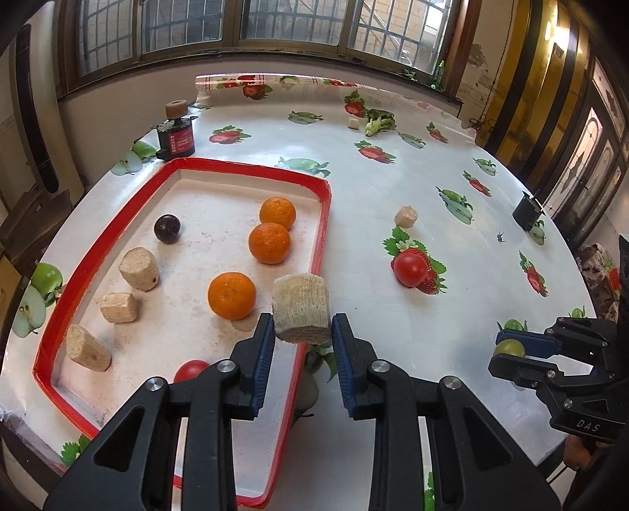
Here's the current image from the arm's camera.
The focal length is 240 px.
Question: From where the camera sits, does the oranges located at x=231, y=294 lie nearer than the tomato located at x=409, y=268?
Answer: Yes

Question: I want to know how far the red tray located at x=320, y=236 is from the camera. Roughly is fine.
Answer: 21 cm

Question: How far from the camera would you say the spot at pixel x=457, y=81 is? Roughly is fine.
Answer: 92 cm

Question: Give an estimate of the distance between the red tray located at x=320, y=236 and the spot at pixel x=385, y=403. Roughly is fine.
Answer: 16 cm

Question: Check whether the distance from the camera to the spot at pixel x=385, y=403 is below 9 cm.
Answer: Yes

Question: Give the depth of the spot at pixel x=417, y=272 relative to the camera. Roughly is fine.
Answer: 21 cm

